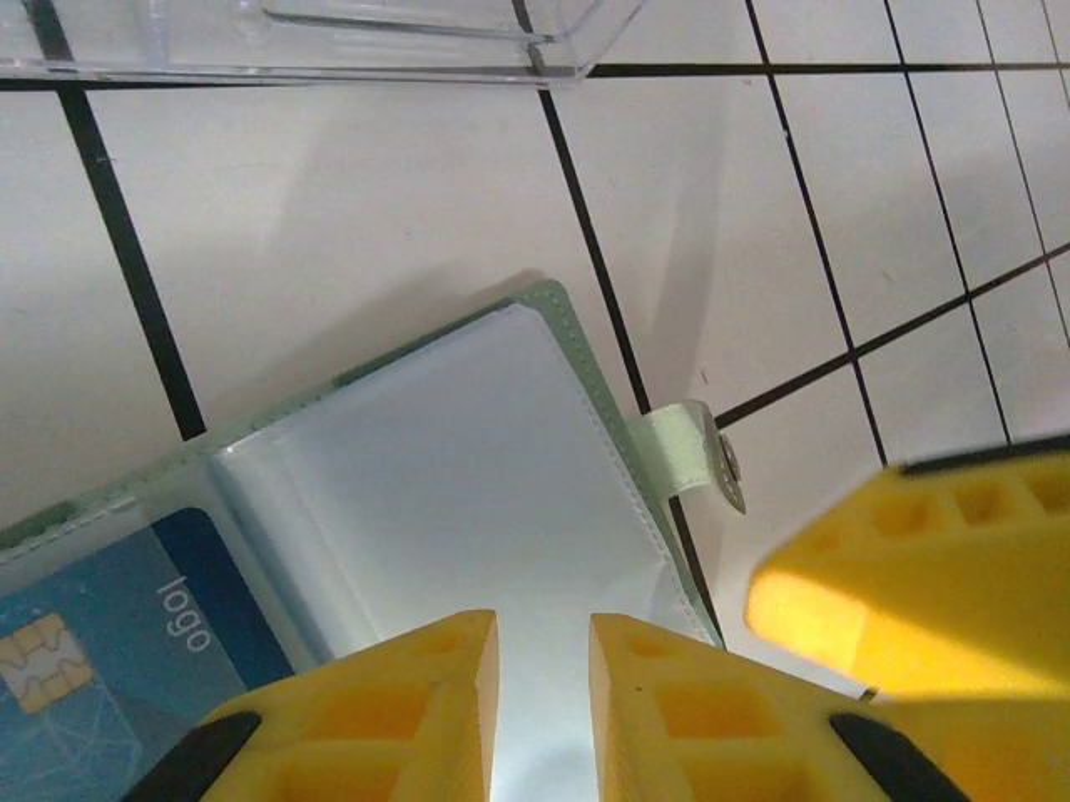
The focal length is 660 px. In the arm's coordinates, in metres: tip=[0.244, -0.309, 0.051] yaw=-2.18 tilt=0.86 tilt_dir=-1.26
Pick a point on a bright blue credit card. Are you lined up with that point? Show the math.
Bright blue credit card: pixel (117, 619)
Going straight down, the gripper lands at: (436, 618)
Error right in the image ≈ -0.050 m
Error up in the image ≈ 0.003 m
Image right, in the arm's axes = (cos(yaw), sin(yaw)) = (cos(-2.18), sin(-2.18)) = (-0.572, -0.820)
Image up, in the arm's axes = (-sin(yaw), cos(yaw)) = (0.820, -0.572)
Move = error right × image right + error up × image up = -0.050 × (-0.572, -0.820) + 0.003 × (0.820, -0.572) = (0.031, 0.039) m
Target = tip + move = (0.244, -0.309) + (0.031, 0.039) = (0.275, -0.270) m
Length of the move = √(0.031² + 0.039²) = 0.050 m
Lined up (within 0.02 m)? 0.050 ≥ 0.02, so no
